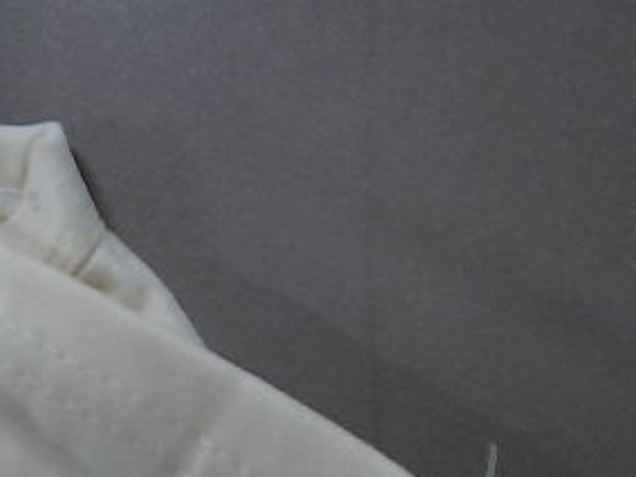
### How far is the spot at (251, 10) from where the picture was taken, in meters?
0.181 meters

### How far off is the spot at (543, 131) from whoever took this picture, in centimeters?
17.2 centimeters

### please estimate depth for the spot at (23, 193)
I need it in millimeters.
176 millimeters

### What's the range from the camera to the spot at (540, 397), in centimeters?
16.3 centimeters

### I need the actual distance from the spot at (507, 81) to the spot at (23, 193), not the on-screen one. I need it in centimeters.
8.4 centimeters

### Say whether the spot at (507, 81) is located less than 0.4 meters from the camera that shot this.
yes

